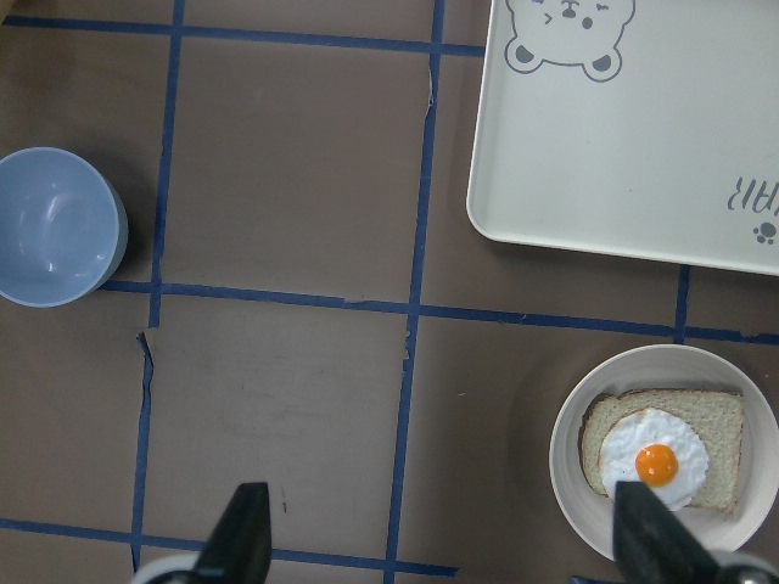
### How far is the fried egg at (650,447) from the end effector fingertips? Tell me briefly.
The fried egg at (650,447) lies roughly 39.0 cm from the fingertips.

### the depth at the plate at (655,365)? Tell me briefly.
From the lens, the plate at (655,365) is about 49.9 cm away.

### Relative to the hand, does the plate at (655,365) fall on the left or right? Tell me briefly.
The plate at (655,365) lies to the gripper's right.

